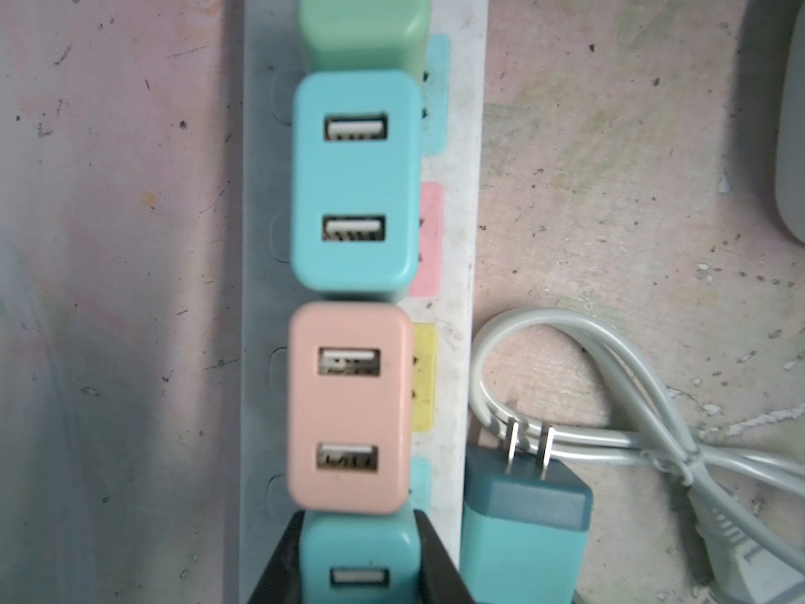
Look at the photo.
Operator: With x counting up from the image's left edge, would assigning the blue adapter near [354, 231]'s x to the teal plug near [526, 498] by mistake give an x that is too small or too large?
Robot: too small
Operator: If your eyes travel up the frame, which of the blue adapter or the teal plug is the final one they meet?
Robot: the blue adapter
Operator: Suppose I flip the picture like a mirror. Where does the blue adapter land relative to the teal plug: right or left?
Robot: right
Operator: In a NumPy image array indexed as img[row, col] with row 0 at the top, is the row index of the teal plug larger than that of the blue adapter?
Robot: yes
